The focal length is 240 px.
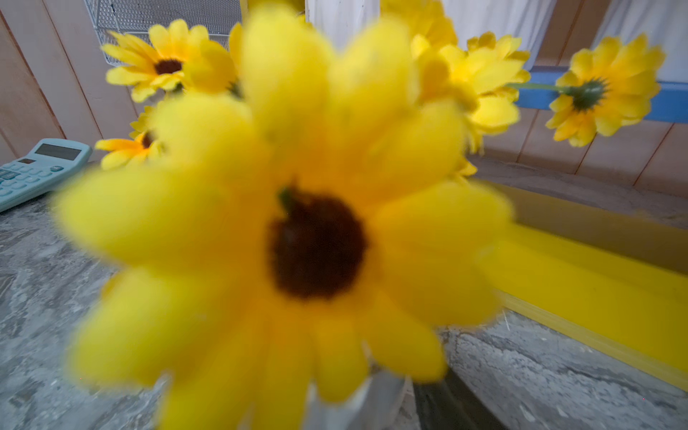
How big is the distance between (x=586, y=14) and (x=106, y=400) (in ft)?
2.073

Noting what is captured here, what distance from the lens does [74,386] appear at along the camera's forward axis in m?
0.142

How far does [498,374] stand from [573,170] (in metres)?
0.419

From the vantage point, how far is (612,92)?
0.360 feet

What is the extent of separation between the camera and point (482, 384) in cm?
14.4

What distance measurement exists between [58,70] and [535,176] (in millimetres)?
800

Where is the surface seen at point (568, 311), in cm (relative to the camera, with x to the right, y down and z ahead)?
(17.2, 6.7, 17.4)

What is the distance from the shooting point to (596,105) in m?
0.115

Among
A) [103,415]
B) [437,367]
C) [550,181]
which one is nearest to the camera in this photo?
[437,367]

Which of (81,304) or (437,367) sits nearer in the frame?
(437,367)

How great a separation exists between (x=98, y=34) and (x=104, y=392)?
54.0 centimetres

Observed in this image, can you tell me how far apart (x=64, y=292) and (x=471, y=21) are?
0.366m

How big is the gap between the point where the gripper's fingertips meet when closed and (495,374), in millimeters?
123

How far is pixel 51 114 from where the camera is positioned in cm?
41.4

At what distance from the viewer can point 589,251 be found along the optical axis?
8.62 inches

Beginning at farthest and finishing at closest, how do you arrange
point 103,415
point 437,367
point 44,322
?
point 44,322
point 103,415
point 437,367

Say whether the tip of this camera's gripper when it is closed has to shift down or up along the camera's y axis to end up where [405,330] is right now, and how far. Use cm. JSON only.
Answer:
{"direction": "up", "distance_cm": 2.7}

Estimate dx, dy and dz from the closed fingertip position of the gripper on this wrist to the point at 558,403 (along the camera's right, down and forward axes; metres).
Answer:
(0.129, 0.051, 0.041)

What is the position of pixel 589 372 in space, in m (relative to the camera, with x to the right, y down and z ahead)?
(0.162, 0.093, 0.150)

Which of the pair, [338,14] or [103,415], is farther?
[338,14]

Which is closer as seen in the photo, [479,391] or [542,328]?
[479,391]

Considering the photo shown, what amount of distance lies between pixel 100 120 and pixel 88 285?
0.417 m

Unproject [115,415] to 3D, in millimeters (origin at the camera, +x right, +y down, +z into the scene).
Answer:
(-116, 103, 130)

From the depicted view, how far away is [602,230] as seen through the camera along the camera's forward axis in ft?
0.812

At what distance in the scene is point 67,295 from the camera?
0.195m

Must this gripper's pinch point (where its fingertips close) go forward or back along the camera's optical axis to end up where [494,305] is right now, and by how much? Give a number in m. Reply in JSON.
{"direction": "back", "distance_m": 0.043}

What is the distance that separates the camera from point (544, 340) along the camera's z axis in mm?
166
